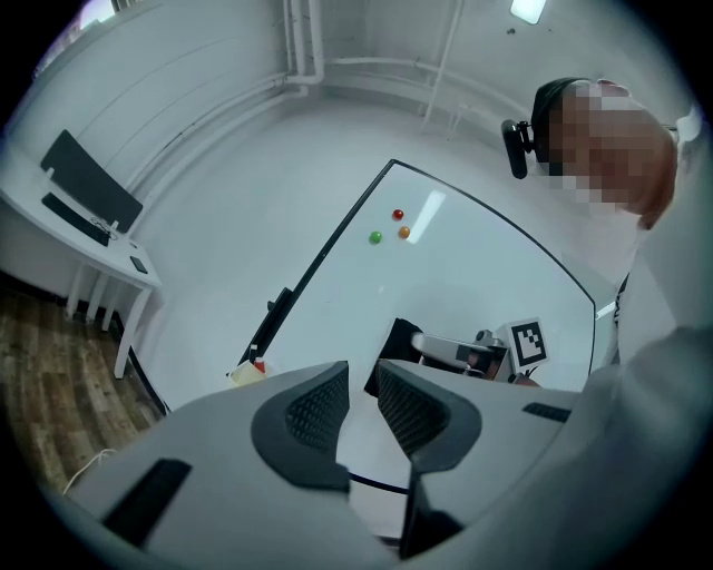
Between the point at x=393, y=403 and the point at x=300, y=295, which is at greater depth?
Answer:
The point at x=300, y=295
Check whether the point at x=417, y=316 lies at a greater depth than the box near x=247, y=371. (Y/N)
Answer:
Y
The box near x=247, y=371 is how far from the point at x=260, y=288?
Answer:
About 19.4 cm
